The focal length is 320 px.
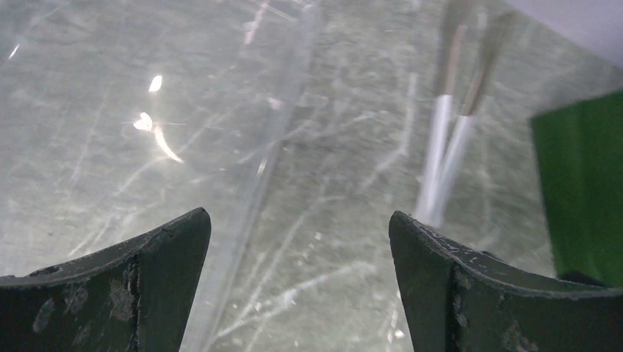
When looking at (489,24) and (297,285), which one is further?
(489,24)

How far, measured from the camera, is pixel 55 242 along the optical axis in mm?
242

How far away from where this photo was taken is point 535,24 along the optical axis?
44.7 cm

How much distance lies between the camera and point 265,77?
1.032ft

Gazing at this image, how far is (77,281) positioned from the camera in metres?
0.068

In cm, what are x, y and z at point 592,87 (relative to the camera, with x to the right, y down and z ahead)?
(41.6, -13.3, 46.2)

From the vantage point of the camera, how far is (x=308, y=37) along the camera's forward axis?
336 millimetres

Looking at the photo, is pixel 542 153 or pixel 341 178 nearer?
pixel 341 178

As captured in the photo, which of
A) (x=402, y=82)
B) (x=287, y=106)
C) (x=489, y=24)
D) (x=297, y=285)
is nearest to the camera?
(x=297, y=285)

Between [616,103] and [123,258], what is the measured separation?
44.6cm

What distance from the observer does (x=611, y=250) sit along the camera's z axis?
0.327 m

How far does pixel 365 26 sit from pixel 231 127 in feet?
0.645

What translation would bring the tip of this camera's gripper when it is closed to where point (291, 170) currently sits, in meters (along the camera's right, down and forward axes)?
(-0.012, -0.025, 0.158)

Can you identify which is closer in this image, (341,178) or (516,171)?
(341,178)

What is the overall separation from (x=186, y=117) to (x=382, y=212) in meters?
0.212

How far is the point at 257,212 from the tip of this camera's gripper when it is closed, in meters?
0.150

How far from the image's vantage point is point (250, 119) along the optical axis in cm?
30.3

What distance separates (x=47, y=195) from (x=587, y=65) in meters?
0.681

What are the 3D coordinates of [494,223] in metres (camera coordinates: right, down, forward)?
(0.217, 0.053, 0.370)

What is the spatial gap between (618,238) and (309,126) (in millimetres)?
336

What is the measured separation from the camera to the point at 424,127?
1.187 ft

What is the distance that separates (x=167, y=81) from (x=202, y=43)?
0.051 meters

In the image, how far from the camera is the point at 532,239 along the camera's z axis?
0.383 metres

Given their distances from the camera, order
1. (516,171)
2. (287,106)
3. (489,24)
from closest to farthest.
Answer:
1. (287,106)
2. (516,171)
3. (489,24)

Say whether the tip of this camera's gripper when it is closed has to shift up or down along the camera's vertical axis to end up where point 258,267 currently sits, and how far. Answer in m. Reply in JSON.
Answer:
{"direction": "down", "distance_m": 0.063}

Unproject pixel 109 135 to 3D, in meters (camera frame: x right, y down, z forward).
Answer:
(-0.169, -0.036, 0.266)

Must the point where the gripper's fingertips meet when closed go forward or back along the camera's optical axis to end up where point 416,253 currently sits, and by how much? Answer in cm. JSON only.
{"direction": "back", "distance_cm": 4.0}
